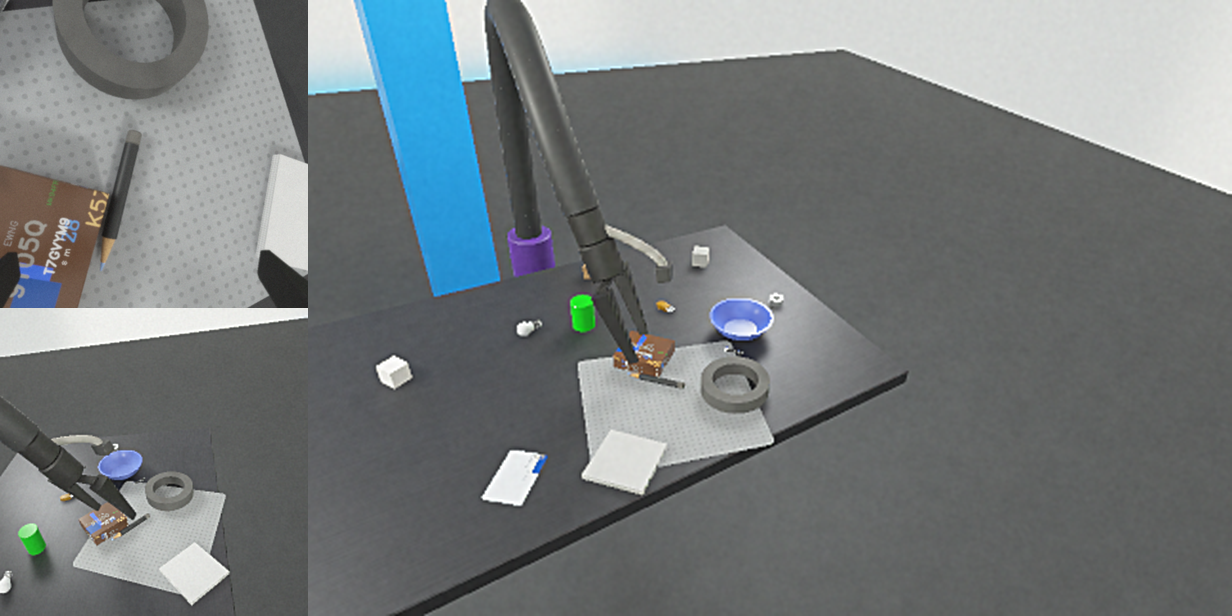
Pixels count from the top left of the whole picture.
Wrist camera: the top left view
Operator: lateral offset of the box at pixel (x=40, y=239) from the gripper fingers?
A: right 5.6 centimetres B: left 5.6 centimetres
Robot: B
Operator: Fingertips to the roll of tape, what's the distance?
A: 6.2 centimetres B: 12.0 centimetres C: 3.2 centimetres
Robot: B
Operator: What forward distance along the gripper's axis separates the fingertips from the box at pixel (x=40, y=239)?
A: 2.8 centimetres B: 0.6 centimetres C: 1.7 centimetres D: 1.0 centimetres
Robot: A
